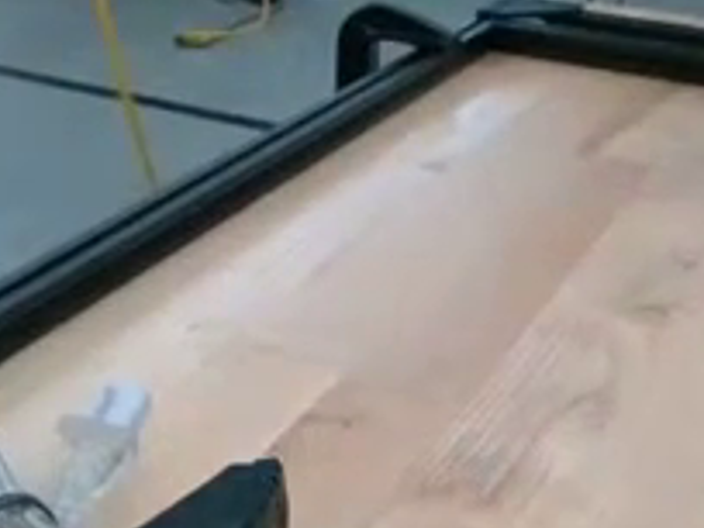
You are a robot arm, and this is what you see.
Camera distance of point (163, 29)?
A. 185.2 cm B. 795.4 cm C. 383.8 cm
C. 383.8 cm
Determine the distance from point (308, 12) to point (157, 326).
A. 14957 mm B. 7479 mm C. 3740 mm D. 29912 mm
C. 3740 mm
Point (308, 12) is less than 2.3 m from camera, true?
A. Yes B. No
B. No
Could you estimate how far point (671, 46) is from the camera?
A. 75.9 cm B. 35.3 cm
A. 75.9 cm
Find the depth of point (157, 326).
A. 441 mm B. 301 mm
A. 441 mm
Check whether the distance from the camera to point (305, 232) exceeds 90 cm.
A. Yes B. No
B. No
